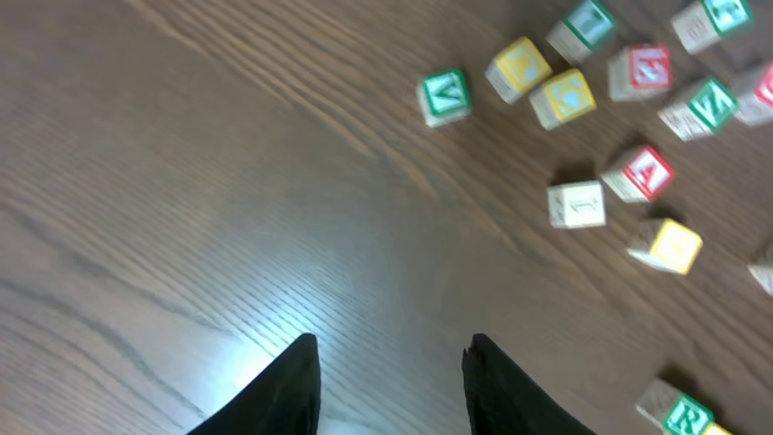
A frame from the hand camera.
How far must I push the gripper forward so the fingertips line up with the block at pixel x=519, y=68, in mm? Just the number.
234
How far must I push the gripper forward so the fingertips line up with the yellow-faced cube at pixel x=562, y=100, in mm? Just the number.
224
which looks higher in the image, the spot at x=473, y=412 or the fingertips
The fingertips
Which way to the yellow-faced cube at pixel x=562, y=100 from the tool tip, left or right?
right
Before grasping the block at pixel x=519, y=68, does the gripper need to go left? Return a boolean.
False
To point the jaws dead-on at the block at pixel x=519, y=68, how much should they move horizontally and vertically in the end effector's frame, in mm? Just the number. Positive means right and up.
(96, 45)
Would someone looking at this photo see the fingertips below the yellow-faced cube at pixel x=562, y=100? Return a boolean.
True
